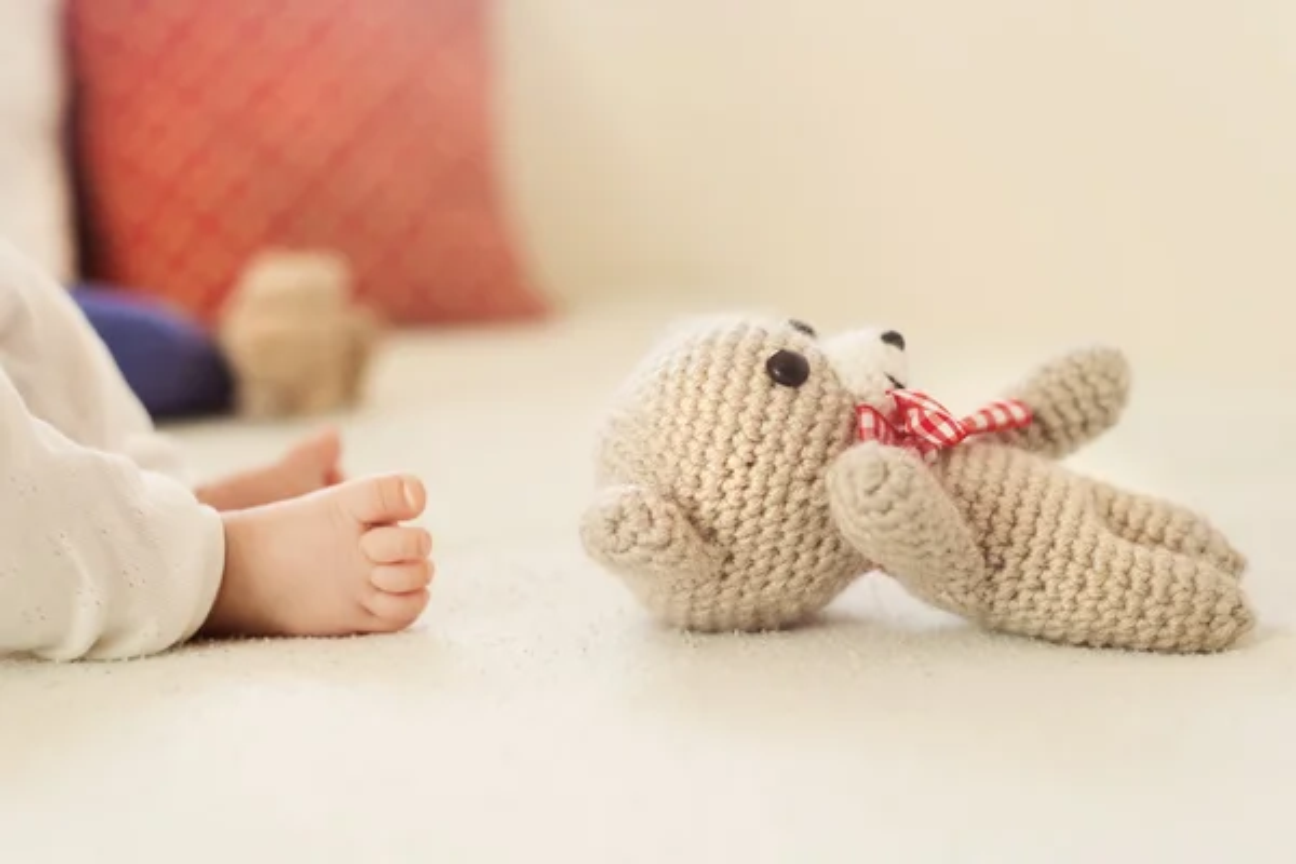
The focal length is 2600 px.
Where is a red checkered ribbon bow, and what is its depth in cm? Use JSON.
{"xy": [936, 422], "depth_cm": 94.8}
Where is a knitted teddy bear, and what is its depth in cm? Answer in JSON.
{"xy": [893, 497], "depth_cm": 88.0}
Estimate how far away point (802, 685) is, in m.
0.894
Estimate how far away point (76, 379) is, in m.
1.077
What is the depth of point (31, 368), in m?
1.044
